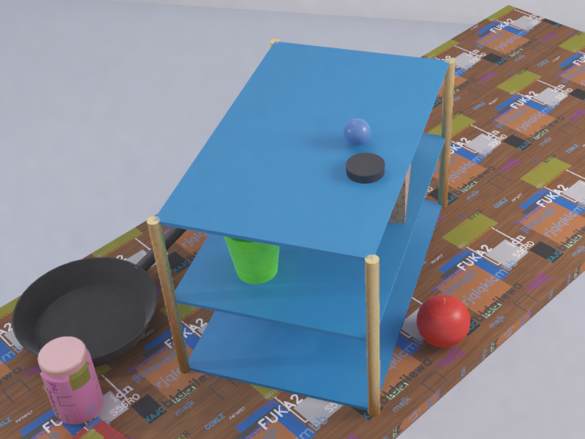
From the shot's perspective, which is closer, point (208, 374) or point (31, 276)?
point (208, 374)

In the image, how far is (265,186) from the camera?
4.267ft

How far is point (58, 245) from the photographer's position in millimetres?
2956

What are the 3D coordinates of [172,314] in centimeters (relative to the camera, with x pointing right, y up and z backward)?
(-17.9, -14.2, -136.7)

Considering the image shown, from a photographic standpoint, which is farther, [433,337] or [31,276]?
[31,276]

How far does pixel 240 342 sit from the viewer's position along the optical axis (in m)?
1.488

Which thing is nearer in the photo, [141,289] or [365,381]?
[365,381]

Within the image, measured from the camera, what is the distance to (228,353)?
147.2 cm

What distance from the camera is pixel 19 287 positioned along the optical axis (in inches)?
110.95

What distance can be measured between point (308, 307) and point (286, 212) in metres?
0.157

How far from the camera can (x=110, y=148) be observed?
10.987ft

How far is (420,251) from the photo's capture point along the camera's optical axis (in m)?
1.625

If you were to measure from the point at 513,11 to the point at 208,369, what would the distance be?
1308 mm

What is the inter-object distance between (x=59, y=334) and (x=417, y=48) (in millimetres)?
2550

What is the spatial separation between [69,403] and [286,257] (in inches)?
15.18

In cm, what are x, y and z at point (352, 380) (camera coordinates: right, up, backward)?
(9.3, -24.7, -141.2)

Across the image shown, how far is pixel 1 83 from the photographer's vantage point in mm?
3752

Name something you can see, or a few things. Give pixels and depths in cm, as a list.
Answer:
- pan (91,304): 158.0 cm
- cap (365,167): 129.7 cm
